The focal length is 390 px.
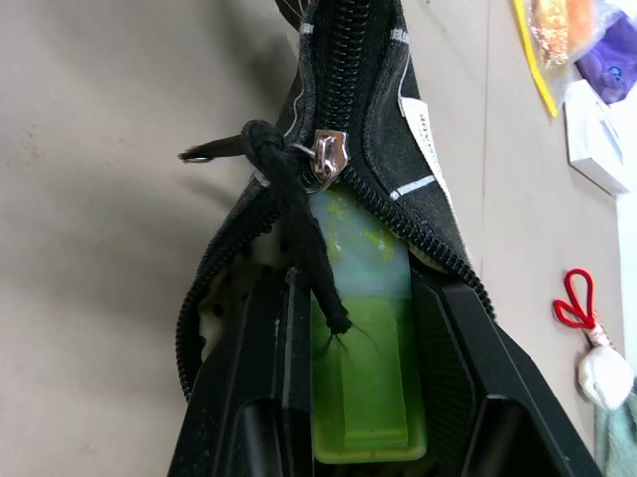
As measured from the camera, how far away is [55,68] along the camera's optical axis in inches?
5.19

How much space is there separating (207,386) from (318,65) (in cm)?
6.9

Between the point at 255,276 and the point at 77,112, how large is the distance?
0.095 meters

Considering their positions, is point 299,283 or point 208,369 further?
point 299,283

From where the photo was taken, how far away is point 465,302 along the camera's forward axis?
76mm

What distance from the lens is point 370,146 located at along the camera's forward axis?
85 millimetres

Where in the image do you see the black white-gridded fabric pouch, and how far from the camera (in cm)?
(393, 89), 9.1 cm

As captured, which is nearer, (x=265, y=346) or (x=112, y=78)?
(x=265, y=346)

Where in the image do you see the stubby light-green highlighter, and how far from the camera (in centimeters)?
(363, 369), 7.9 centimeters

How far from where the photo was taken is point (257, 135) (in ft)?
0.265

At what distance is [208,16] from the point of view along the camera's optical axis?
173 mm

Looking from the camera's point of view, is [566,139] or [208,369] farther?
[566,139]

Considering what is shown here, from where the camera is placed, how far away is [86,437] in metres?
0.123

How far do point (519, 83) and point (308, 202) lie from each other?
422mm

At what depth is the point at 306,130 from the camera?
0.280 ft

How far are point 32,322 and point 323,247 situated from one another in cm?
9.8

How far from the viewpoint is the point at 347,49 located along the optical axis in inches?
3.31

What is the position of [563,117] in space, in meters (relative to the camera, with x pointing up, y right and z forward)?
(0.148, 0.307, 0.476)

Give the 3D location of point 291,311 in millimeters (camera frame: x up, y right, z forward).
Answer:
(-14, -4, 76)
